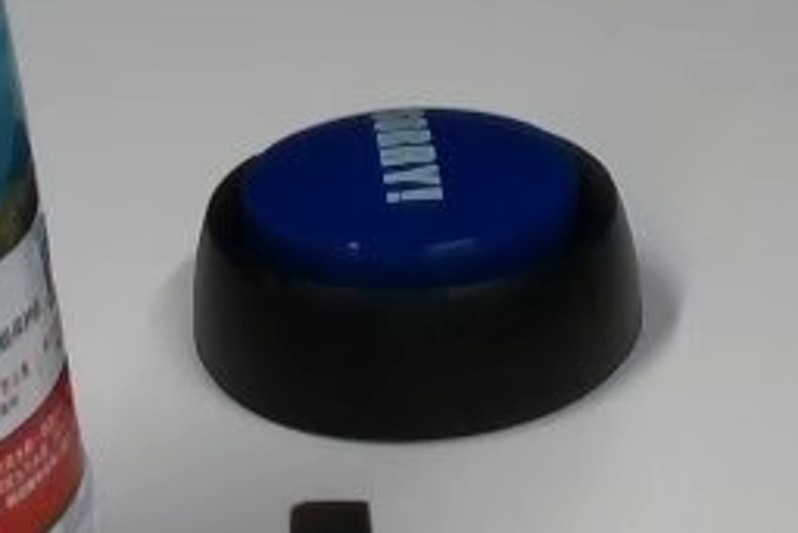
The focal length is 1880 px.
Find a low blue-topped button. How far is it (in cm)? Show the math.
Position in the image: (419, 197)
Endpoints: (241, 197), (578, 197)
Span in pixels = 578 - 241 = 337 px
Physical span ≈ 6.3 cm
Distance from the camera = focal length × physical span / span in pixels = 1880 × 6.3 / 337 = 35.1 cm
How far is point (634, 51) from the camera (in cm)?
49.9
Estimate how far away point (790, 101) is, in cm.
46.2
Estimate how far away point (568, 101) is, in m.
0.47
